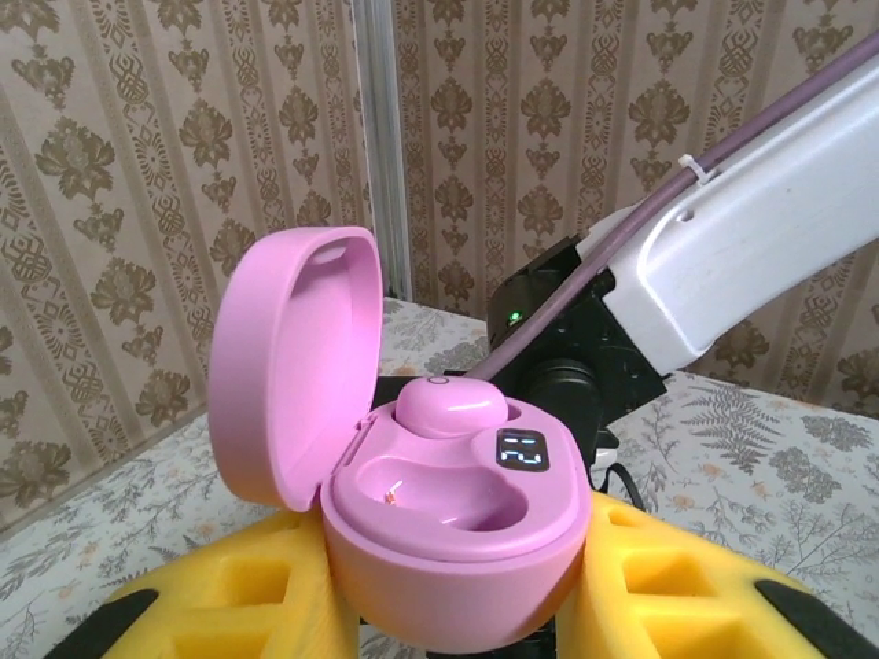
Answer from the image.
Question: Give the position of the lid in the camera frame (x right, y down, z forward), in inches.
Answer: (-0.9, 0.0, 3.5)

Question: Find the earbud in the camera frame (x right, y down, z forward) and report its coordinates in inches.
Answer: (0.0, 0.5, 3.7)

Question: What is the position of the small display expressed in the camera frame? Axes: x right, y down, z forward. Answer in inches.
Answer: (0.5, 0.8, 3.4)

